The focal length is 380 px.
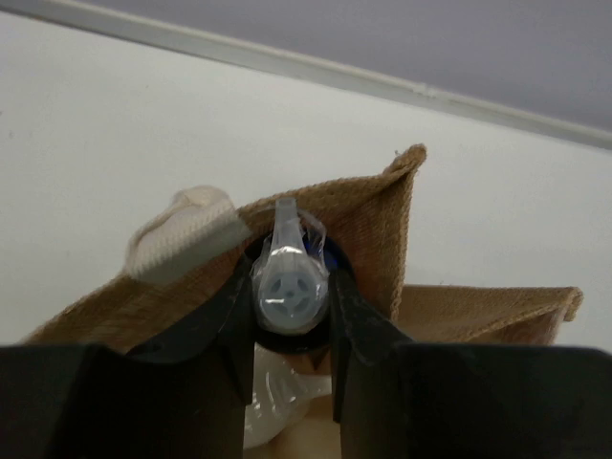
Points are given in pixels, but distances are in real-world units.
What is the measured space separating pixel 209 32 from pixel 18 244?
0.996 feet

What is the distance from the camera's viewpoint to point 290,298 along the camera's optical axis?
119mm

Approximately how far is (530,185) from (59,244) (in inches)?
19.36

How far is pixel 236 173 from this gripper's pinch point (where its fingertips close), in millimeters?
262

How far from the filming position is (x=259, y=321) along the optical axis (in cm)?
11.9

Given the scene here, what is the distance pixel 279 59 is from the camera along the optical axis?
1.414 ft

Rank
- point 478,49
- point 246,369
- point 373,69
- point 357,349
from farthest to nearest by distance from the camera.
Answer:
1. point 373,69
2. point 478,49
3. point 246,369
4. point 357,349

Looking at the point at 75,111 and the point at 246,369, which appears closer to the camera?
the point at 246,369

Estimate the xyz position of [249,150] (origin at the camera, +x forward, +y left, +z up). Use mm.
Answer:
(396, 63, 89)

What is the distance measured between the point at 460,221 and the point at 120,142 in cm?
36.5

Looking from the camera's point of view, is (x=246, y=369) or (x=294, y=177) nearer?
(x=246, y=369)

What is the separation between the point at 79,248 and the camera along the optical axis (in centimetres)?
36.1

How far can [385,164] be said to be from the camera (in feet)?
1.318

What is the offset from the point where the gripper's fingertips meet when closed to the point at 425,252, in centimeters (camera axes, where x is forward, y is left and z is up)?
(23.0, -12.4, -0.2)

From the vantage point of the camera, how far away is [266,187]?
1.270 feet

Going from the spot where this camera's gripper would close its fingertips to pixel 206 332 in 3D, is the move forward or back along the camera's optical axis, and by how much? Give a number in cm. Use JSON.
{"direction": "back", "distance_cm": 6.5}

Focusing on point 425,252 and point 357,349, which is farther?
point 425,252

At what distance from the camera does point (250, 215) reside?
5.53 inches

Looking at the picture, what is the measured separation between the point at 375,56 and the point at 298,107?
0.104 metres

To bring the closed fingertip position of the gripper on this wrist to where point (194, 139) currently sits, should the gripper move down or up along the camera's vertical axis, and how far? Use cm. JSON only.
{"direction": "up", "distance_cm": 11.8}

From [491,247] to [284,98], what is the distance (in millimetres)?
274

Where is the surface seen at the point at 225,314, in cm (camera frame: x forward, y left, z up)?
(9.6, 2.1, -2.0)

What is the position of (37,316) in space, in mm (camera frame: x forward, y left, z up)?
(344, 252, -76)

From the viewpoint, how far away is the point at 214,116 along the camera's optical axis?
40.3 cm

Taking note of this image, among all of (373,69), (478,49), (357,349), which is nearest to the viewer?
(357,349)

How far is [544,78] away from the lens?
0.393 meters

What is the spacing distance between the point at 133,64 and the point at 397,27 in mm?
286
